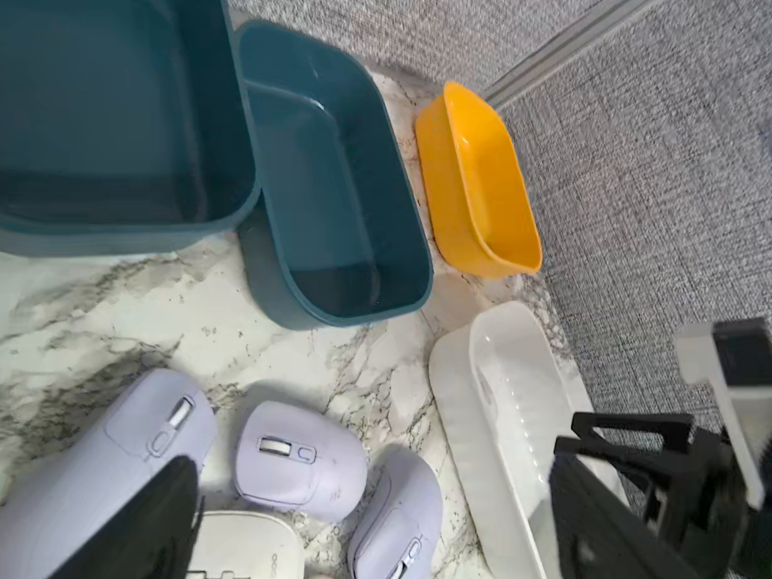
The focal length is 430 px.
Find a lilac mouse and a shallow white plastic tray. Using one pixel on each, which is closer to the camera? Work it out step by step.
Lilac mouse: at (392, 545), depth ≈ 29.6 cm
Shallow white plastic tray: at (498, 383), depth ≈ 49.0 cm
Depths: 29.6 < 49.0
Answer: lilac mouse
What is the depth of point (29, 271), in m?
0.23
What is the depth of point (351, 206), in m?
0.42
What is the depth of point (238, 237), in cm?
32.8
